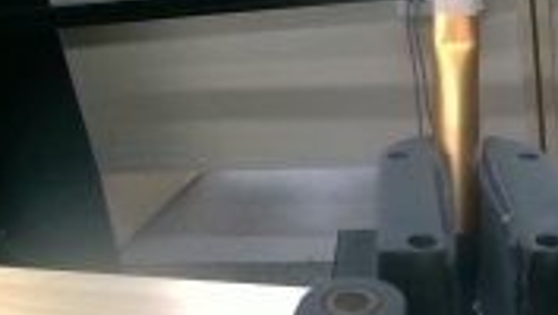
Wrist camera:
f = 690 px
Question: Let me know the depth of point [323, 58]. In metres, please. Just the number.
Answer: 1.49

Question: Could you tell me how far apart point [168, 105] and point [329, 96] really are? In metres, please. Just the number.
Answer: 0.42

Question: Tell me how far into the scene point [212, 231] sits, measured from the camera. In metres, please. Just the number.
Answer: 1.97

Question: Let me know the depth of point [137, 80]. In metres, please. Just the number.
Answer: 1.73

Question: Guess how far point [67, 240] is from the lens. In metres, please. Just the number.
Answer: 1.52

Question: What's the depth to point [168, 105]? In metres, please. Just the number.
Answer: 1.72

